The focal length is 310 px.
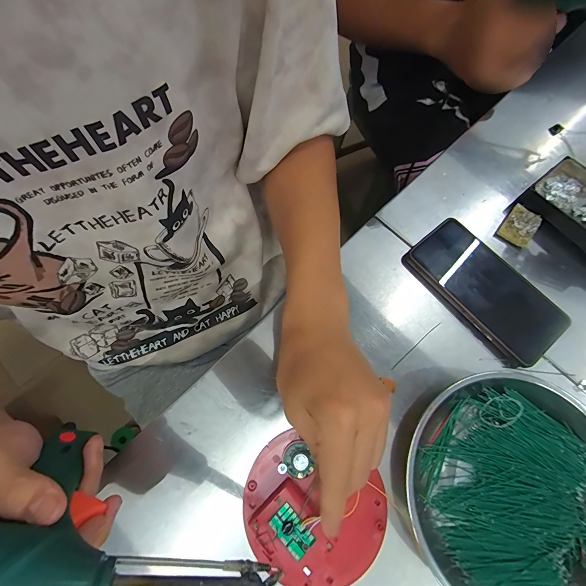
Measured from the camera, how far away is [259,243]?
1.281 feet

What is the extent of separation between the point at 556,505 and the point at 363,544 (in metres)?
0.173

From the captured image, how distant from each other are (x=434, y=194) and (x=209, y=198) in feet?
1.835

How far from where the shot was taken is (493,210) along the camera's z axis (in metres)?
0.590

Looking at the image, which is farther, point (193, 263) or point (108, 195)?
point (193, 263)

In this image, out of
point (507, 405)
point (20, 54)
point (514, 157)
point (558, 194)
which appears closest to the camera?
point (20, 54)

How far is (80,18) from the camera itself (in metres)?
0.143

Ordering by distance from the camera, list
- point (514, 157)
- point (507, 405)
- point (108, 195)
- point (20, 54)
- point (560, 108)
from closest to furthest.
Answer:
1. point (20, 54)
2. point (108, 195)
3. point (507, 405)
4. point (514, 157)
5. point (560, 108)

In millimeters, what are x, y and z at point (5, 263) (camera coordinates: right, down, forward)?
(-204, -21, 218)

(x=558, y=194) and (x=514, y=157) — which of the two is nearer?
(x=558, y=194)

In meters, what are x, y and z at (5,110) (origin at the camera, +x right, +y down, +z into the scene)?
(-0.144, -0.092, 0.154)

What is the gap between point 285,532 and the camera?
24.8cm

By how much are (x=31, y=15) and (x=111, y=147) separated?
2.44 inches

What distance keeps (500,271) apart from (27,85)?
1.357ft

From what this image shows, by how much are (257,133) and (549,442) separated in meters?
0.380

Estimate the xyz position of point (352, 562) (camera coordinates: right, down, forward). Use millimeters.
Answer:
(50, 227, 259)

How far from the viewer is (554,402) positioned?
283mm

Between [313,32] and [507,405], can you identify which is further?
[507,405]

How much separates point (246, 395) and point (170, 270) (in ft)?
1.256

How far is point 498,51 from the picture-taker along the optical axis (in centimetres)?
37.9

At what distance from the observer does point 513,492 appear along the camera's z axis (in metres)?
0.274

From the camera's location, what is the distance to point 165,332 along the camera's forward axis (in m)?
0.416

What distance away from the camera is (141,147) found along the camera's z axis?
199 mm
